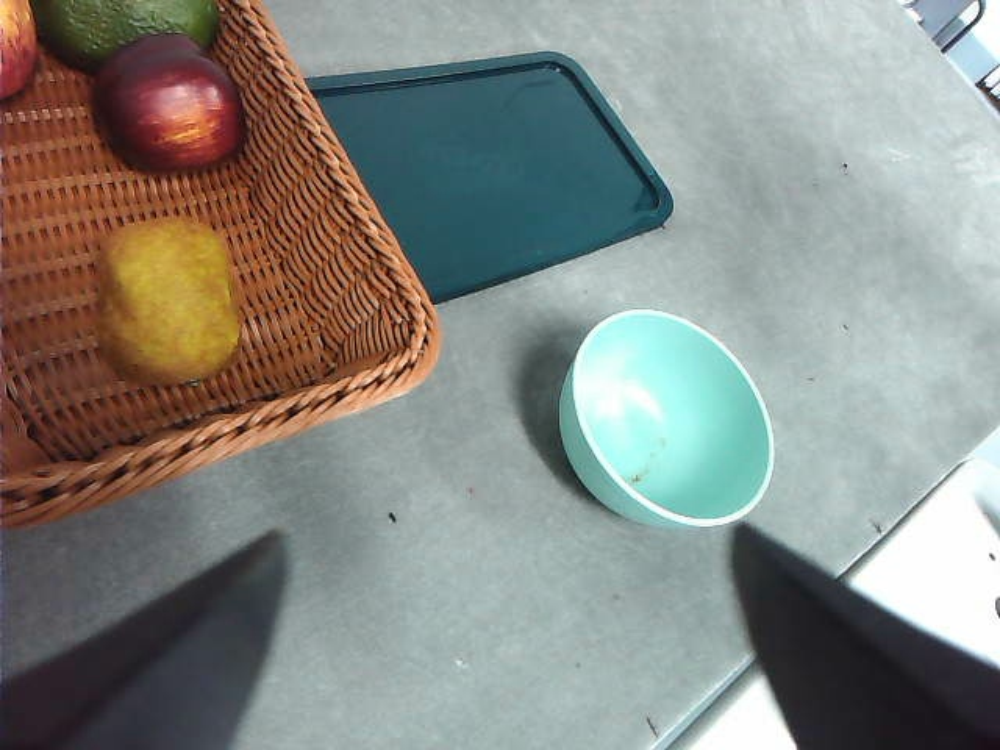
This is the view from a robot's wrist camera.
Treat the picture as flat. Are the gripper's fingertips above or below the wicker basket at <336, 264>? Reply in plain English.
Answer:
The gripper's fingertips appear below the wicker basket at <336, 264> in the picture.
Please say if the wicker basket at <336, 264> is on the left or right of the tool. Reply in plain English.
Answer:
Left!
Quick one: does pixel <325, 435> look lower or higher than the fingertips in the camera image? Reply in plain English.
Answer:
In the camera image, pixel <325, 435> appears higher than the fingertips.
